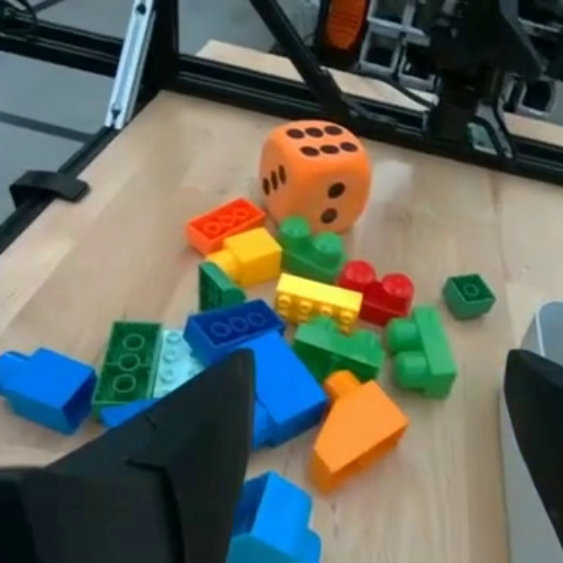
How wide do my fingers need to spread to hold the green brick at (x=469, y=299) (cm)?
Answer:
4 centimeters
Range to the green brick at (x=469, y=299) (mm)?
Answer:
426 millimeters
